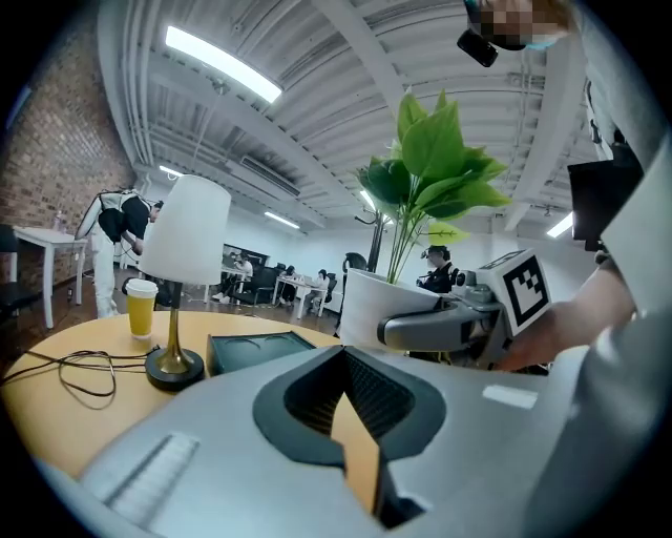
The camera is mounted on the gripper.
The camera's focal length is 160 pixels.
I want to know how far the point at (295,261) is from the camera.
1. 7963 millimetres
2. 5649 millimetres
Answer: 2
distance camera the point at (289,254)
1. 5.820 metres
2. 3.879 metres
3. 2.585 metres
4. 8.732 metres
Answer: 1
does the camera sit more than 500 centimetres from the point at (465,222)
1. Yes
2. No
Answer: 2
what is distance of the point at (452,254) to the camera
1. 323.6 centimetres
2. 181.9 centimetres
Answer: 1
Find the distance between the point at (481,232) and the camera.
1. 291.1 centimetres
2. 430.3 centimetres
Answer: 1
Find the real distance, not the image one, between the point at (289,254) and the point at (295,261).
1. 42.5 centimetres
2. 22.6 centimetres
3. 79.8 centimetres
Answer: 1
